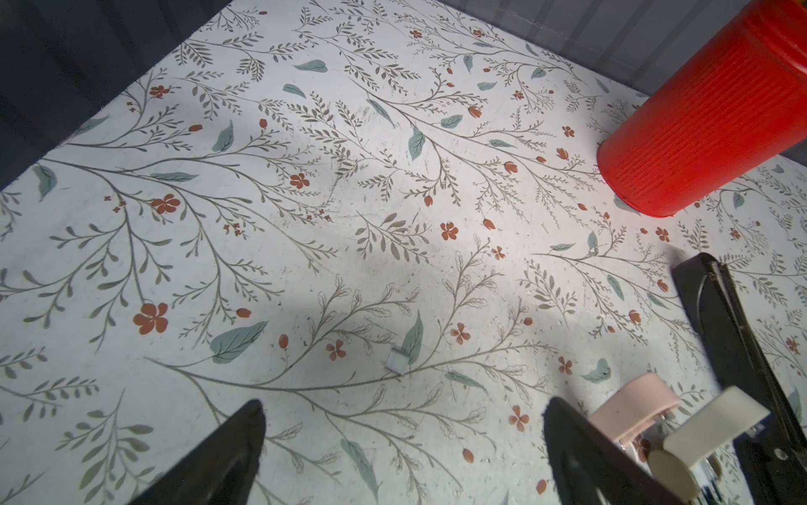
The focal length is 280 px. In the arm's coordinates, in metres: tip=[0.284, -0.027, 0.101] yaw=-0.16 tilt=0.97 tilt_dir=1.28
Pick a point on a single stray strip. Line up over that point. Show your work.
Single stray strip: pixel (395, 363)
Going straight down, the gripper lands at: (372, 416)
Error right in the image ≈ 0.015 m
Error up in the image ≈ 0.029 m
Image right, in the arm's axes = (cos(yaw), sin(yaw)) = (cos(-0.16), sin(-0.16)) = (0.987, -0.159)
Image up, in the arm's axes = (-sin(yaw), cos(yaw)) = (0.159, 0.987)
Move = error right × image right + error up × image up = 0.015 × (0.987, -0.159) + 0.029 × (0.159, 0.987) = (0.019, 0.026) m
Target = tip + move = (0.284, -0.027) + (0.019, 0.026) = (0.303, -0.001) m
Distance to move = √(0.019² + 0.026²) = 0.032 m
Lined up before moving (within 0.02 m)? 0.032 ≥ 0.02, so no
